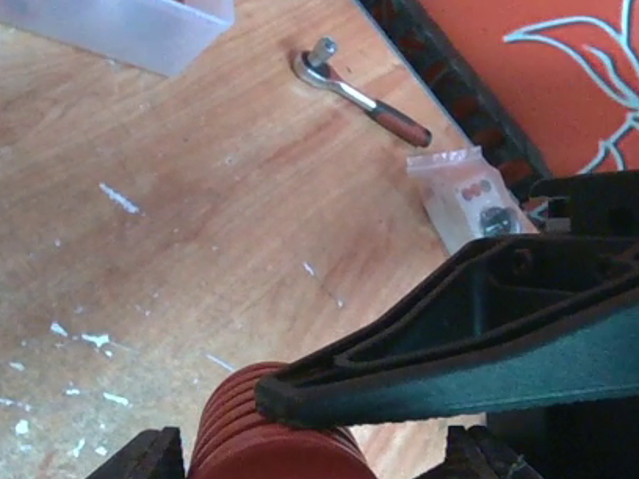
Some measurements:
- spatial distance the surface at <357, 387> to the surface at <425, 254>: 451 mm
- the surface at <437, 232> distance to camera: 552 mm
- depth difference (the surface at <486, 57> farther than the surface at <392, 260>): 194 mm
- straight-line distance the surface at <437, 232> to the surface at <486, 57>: 258 mm
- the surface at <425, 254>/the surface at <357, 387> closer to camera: the surface at <357, 387>
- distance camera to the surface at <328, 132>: 518 mm
